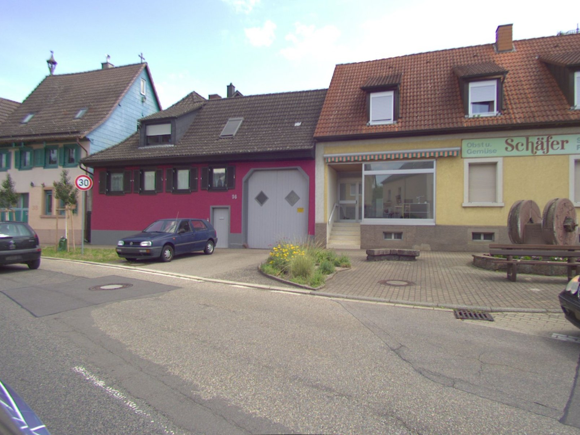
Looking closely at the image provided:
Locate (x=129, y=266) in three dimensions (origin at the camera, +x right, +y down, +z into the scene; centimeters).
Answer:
(-489, 145, 1110)

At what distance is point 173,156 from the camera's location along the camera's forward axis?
17.6 metres

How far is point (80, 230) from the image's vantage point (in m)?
20.4

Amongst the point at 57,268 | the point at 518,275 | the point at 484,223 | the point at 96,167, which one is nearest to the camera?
the point at 518,275

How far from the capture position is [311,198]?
16.1 meters

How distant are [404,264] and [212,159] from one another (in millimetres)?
10331

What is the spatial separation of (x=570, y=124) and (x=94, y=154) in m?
21.9

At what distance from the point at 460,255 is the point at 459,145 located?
4.20 metres

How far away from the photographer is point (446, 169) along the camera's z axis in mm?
14207

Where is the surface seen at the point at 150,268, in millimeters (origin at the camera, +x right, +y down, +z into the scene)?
(-4111, 1454, 10732)

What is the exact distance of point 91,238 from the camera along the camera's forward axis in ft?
65.8

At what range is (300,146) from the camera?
15786 millimetres

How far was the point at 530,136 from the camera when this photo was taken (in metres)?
13.3

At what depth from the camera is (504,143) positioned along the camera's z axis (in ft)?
44.4

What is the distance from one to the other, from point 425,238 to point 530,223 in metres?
4.58

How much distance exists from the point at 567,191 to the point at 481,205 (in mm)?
2840

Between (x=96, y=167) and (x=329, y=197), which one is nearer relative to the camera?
(x=329, y=197)

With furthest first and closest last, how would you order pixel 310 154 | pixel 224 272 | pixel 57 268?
pixel 310 154 → pixel 57 268 → pixel 224 272

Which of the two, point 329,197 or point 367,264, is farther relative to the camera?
point 329,197

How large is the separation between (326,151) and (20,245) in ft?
37.0

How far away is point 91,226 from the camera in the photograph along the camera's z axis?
20100 mm

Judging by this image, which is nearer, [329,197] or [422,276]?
[422,276]

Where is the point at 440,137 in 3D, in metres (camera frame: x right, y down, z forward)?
(5.99, -3.08, 14.30)
